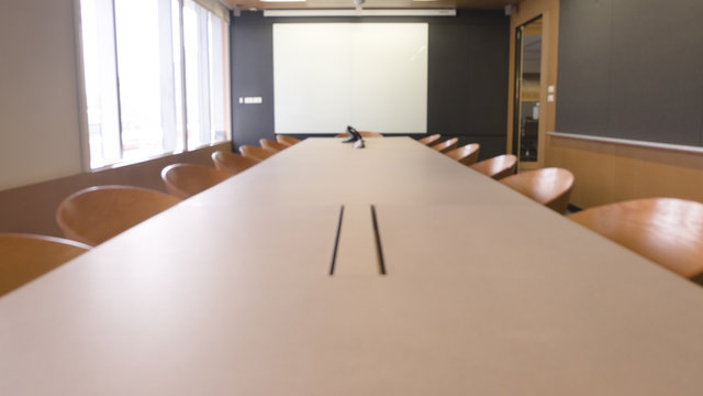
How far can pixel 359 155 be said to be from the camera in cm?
435

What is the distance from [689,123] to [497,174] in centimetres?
182

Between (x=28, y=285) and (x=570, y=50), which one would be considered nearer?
(x=28, y=285)

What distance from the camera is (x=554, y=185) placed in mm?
2723

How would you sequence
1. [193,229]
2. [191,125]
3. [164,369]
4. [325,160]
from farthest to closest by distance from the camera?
[191,125], [325,160], [193,229], [164,369]

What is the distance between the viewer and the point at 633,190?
523 centimetres

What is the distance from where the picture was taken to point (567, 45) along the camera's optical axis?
6668mm

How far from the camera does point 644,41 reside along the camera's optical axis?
15.9ft

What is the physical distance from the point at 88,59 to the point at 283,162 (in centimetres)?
223

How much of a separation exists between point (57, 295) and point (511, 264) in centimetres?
88

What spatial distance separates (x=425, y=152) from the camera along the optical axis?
4566 millimetres

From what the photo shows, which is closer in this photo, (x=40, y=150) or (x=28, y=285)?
(x=28, y=285)

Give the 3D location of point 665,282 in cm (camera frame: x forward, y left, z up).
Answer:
(104, -57, -15)

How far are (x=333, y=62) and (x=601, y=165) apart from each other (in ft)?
16.2

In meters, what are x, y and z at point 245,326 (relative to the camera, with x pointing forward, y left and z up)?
(0.84, 0.16, -0.19)

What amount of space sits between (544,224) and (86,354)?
1241 millimetres

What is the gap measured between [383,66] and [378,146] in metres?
4.35

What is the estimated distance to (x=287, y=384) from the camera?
2.15ft

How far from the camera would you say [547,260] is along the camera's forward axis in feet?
4.00

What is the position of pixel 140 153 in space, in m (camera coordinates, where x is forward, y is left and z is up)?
(6.11, 2.27, 0.48)

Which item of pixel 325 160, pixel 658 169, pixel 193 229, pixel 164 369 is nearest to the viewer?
pixel 164 369

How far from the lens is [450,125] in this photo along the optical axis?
949 centimetres
